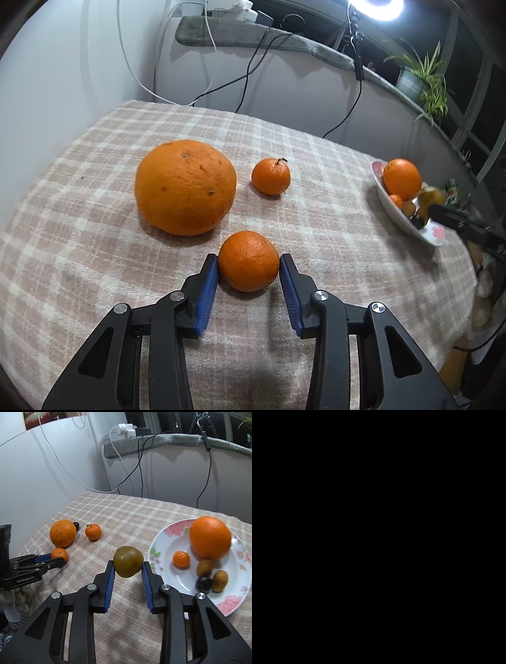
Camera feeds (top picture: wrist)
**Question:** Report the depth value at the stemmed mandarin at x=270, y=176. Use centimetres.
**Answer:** Approx. 17.2 centimetres

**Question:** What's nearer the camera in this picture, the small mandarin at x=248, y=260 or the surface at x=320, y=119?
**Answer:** The small mandarin at x=248, y=260

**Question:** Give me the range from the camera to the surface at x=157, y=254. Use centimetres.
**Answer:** Approx. 11.9 centimetres

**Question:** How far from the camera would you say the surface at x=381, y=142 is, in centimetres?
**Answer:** Approx. 49.0 centimetres

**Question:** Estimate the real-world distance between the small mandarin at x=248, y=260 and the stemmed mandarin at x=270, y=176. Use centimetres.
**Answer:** Approx. 9.3 centimetres

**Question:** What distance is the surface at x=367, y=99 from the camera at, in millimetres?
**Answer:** Approx. 398 millimetres

